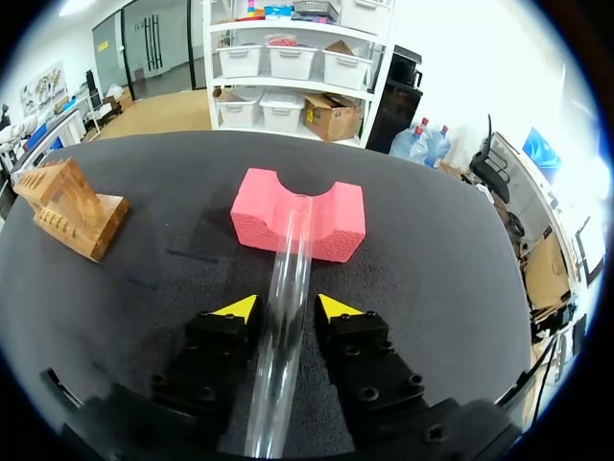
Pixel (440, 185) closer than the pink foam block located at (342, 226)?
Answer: Nope.
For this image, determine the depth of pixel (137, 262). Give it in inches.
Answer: Around 4.9 in.
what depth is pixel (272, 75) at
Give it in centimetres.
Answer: Around 104.0 cm.
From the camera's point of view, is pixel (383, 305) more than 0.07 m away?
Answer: Yep.
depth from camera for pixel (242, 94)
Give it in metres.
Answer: Around 1.324 m.
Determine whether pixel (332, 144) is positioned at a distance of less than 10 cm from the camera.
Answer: Nope.
